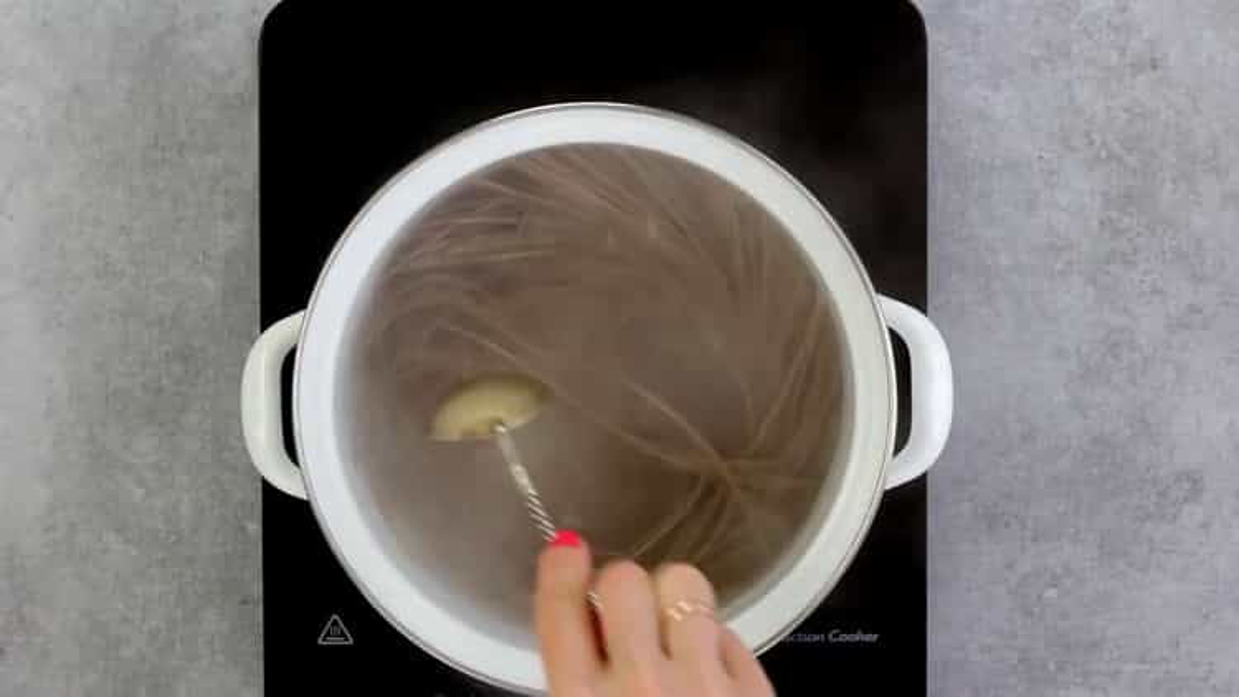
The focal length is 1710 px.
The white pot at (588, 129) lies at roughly 71.8cm from the camera.
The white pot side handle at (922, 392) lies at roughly 73.4cm from the camera.
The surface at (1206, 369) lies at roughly 83.7cm from the camera.
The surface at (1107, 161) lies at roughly 83.3cm from the camera.
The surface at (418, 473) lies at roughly 78.9cm from the camera.
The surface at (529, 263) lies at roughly 79.0cm from the camera.
